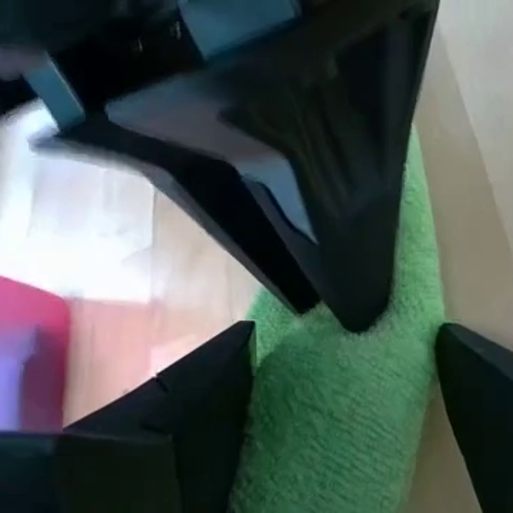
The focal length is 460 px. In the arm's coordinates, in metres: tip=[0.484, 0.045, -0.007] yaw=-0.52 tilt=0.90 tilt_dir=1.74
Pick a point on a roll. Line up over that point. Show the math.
Roll: pixel (344, 426)
Where the gripper would land: (348, 341)
Gap right in the picture: about 0.005 m
Gap up in the picture: about -0.019 m
Picture right, in the arm's axes = (cos(yaw), sin(yaw)) = (cos(-0.52), sin(-0.52)) = (0.868, -0.497)
Picture up, in the arm's axes = (-sin(yaw), cos(yaw)) = (0.497, 0.868)
Move = gap right * picture right + gap up * picture up = 0.005 * (0.868, -0.497) + (-0.019) * (0.497, 0.868) = (-0.005, -0.019) m
Target = tip + move = (0.484, 0.045) + (-0.005, -0.019) = (0.479, 0.026) m
Length of the move = sqrt((-0.005)^2 + (-0.019)^2) = 0.01965 m
Lined up to begin with (within 0.02 m)? 0.01965 < 0.02, so yes
